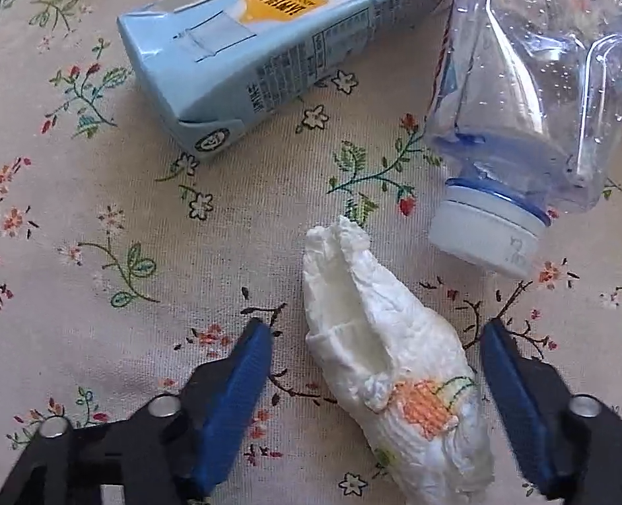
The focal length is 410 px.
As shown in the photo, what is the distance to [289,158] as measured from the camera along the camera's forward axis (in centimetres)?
13.1

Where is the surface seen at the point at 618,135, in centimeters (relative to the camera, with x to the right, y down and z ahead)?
(9.1, -3.5, 9.3)

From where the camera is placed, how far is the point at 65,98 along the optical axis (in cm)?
13.0

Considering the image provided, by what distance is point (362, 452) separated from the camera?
12.4 cm

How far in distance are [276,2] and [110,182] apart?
3.17 inches

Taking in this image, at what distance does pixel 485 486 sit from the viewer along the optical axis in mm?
94

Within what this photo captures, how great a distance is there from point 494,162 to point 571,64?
0.041 meters

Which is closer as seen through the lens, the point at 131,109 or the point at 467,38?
the point at 467,38

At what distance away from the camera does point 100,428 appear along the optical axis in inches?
3.11

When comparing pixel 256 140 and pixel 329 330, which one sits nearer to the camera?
pixel 329 330

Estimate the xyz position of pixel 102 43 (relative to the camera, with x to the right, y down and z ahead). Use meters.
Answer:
(-0.088, -0.080, 0.133)

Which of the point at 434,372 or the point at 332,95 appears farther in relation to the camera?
the point at 332,95

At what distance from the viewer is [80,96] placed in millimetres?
130

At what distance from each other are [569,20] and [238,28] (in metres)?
0.103

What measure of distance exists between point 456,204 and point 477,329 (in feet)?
0.161

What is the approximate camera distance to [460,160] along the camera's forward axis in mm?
108

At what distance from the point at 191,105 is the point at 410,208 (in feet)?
0.250

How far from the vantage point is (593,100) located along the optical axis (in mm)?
90

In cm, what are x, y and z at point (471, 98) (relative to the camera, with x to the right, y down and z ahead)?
(4.1, -4.0, 9.5)

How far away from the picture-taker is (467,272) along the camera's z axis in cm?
13.0

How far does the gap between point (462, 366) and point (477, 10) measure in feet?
0.336
